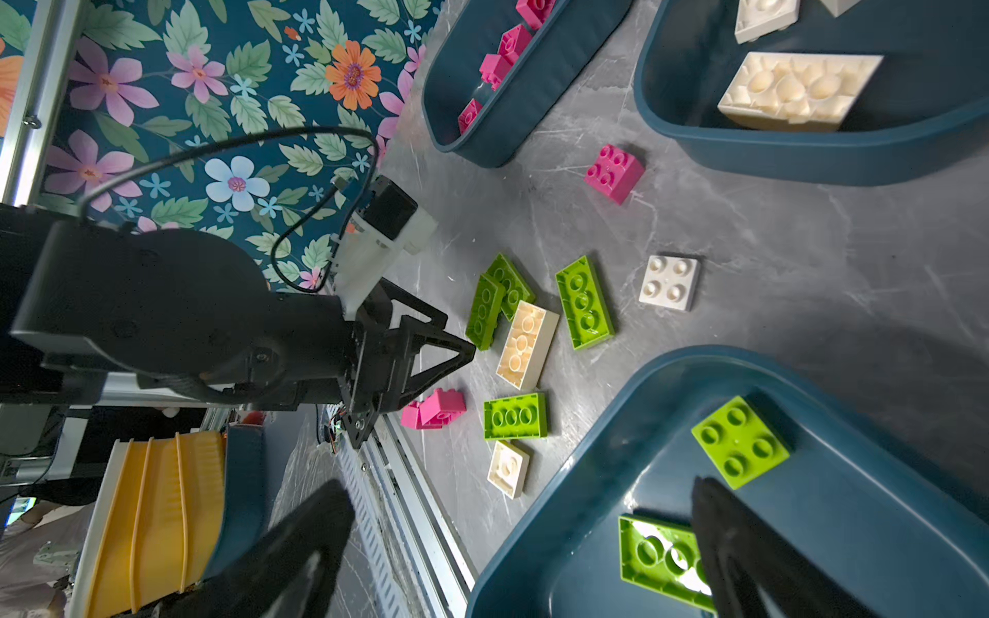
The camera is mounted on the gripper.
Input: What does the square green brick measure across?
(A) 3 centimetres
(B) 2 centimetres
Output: (A)
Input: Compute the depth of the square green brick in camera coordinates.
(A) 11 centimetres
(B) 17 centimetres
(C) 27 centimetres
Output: (B)
